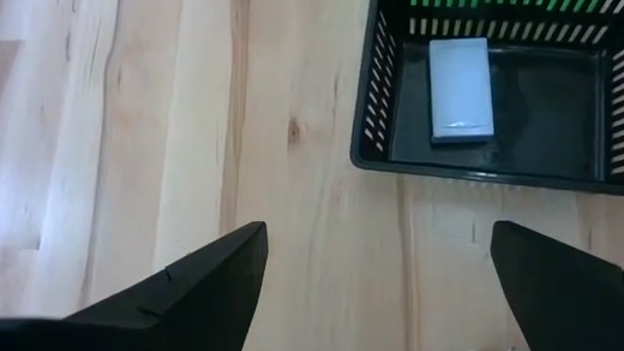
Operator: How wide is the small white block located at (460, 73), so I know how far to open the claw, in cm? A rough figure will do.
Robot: Around 3 cm across.
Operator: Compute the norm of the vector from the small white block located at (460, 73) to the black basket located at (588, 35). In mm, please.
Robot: My estimate is 80 mm.
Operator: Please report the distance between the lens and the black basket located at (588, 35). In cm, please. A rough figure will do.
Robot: It's 23 cm away.
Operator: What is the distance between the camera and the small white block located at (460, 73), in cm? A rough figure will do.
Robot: Roughly 23 cm from the viewpoint.
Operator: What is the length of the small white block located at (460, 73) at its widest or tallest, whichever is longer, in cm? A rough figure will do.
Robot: I'd put the small white block located at (460, 73) at 6 cm.
